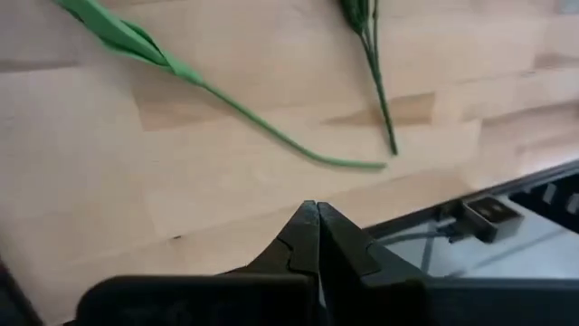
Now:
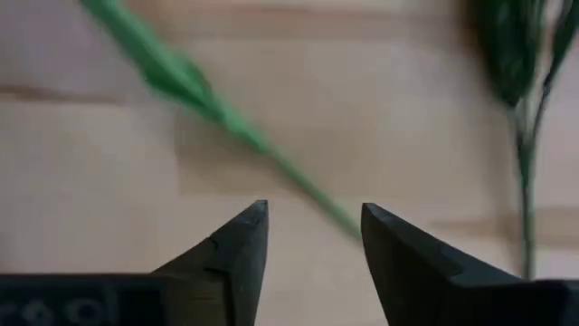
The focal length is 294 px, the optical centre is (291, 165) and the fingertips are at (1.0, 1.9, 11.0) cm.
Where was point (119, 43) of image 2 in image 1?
[70, 15]
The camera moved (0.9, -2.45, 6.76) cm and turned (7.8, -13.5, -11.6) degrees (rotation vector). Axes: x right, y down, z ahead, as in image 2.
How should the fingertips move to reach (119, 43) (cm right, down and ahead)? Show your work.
Match in image 1: (70, 15)
Lens distortion: small
Without the rotation = (70, 15) rotated by (-7.8, 13.5, 11.6) degrees = (196, 49)
Disparity in x = 196 - 119 = 77 px
Pixels from centre = 196 - 291 = -95 px
Depth = (focal length · move right - pixels from centre · move ahead) / disparity = (294 · 0.9 - (-95) · 6.76) / 77 = (264.6 - (-642.2)) / 77 = 906.8 / 77 = 11.8 cm
Right of the camera = (x - centre x) · depth / focal length = (119 - 291) · 11.8 / 294 = -6.9 cm
Down from the camera = (y - centre y) · depth / focal length = (43 - 165) · 11.8 / 294 = -4.9 cm
Offset = (right, down, depth) - fingertips = (-6.9, -4.9, 11.8) - (1.0, 1.9, 11.0) = (-7.9, -6.8, 0.8) cm
Between the fingers? no
